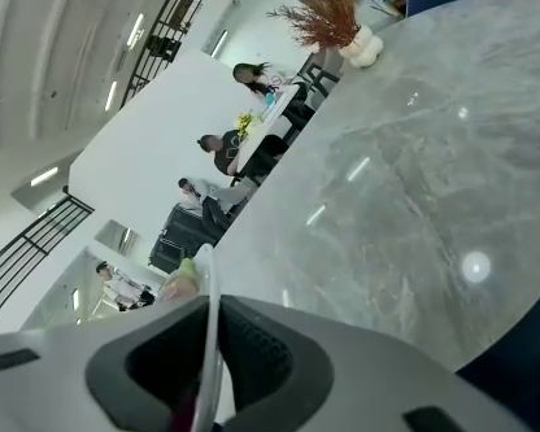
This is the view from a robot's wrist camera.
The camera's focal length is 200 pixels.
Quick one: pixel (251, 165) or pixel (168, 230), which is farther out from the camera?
Pixel (168, 230)
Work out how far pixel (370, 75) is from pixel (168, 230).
3.36 meters
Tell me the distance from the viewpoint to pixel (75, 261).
2.77 meters
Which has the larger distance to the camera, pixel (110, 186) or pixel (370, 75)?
Pixel (110, 186)
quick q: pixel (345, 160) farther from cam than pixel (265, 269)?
Nope
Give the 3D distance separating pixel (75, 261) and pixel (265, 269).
4.65 meters
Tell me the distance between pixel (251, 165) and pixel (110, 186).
3.43 meters
